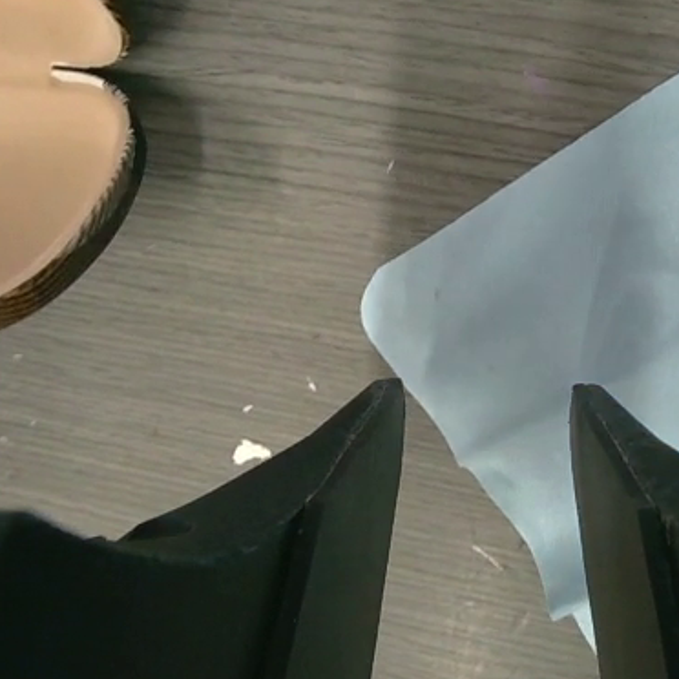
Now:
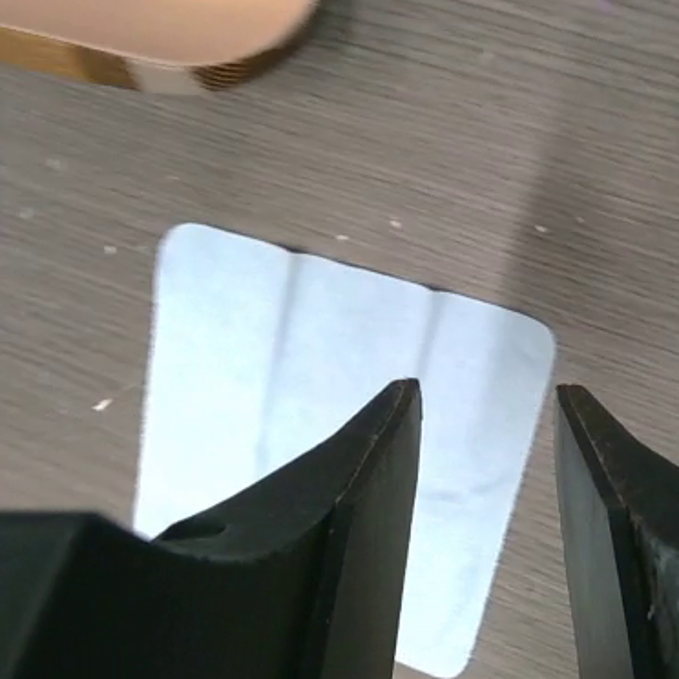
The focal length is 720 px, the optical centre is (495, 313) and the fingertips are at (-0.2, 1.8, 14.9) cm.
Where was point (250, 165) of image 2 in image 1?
[111, 332]
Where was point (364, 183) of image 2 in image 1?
[260, 342]
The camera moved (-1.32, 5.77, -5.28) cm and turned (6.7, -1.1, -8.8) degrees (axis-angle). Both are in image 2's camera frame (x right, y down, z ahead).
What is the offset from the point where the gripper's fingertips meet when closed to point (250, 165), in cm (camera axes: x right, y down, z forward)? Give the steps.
Same point in image 1: (111, 332)
Lens distortion: small
Corrected for the turn = (111, 332) rotated by (-6.7, 1.1, 8.8) degrees = (122, 358)
Shift in y = 358 - 165 = 193 px
Pixels from centre = 358 - 313 = 45 px
Depth = (focal length * move down - pixels from centre * move ahead) / shift = (720 * 5.77 - 45 * (-5.28)) / 193 = (4154.4 - (-237.6)) / 193 = 4392 / 193 = 22.8 cm
Right of the camera = (x - centre x) * depth / focal length = (250 - 495) * 22.8 / 720 = -7.8 cm
Down from the camera = (y - centre y) * depth / focal length = (165 - 313) * 22.8 / 720 = -4.7 cm
From the fingertips = (right, down, depth) - fingertips = (-7.8, -4.7, 22.8) - (-0.2, 1.8, 14.9) = (-7.6, -6.5, 7.9) cm
Between the fingers? no
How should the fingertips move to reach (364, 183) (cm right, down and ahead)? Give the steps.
Same point in image 1: (260, 342)
Lens distortion: small
Corrected for the turn = (260, 342) rotated by (-6.7, 1.1, 8.8) degrees = (265, 391)
Shift in y = 391 - 183 = 208 px
Pixels from centre = 391 - 313 = 78 px
Depth = (focal length * move down - pixels from centre * move ahead) / shift = (720 * 5.77 - 78 * (-5.28)) / 208 = (4154.4 - (-411.84)) / 208 = 4566.24 / 208 = 22.0 cm
Right of the camera = (x - centre x) * depth / focal length = (364 - 495) * 22.0 / 720 = -4.0 cm
Down from the camera = (y - centre y) * depth / focal length = (183 - 313) * 22.0 / 720 = -4.0 cm
From the fingertips = (right, down, depth) - fingertips = (-4.0, -4.0, 22.0) - (-0.2, 1.8, 14.9) = (-3.8, -5.8, 7.1) cm
Between the fingers? no
